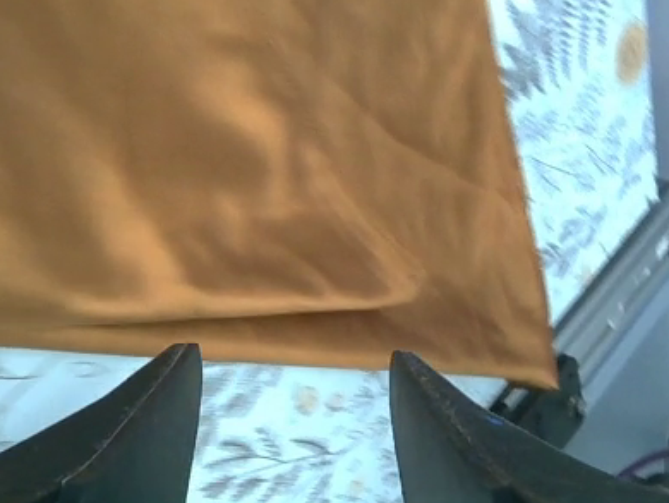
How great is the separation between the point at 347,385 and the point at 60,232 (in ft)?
0.532

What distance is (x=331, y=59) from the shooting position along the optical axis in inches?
10.34

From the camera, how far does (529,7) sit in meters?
0.346

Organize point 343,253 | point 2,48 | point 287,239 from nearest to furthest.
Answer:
point 2,48
point 287,239
point 343,253

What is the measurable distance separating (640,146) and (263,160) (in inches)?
12.72

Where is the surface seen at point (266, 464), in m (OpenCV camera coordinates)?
(-0.029, 0.092, 0.284)

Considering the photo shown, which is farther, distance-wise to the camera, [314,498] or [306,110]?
[314,498]

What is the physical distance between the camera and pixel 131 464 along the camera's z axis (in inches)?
3.56

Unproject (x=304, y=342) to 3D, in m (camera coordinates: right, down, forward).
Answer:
(-0.013, 0.038, 0.276)

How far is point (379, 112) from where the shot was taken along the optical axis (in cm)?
28.6

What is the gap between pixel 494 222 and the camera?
0.361m

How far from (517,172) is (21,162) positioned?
0.855 ft

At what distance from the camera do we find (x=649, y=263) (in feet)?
1.722

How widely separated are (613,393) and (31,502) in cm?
53.6

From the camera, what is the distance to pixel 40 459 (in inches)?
3.18

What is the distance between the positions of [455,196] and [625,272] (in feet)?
0.745

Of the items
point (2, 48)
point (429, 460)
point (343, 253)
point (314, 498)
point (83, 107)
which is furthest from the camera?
point (314, 498)

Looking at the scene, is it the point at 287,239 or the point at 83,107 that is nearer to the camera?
the point at 83,107

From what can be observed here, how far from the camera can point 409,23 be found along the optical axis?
11.34 inches

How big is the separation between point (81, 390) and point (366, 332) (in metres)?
0.129

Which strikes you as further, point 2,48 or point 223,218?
point 223,218

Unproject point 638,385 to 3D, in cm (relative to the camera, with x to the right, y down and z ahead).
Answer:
(25.2, 11.1, 56.5)

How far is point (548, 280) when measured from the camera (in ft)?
1.373
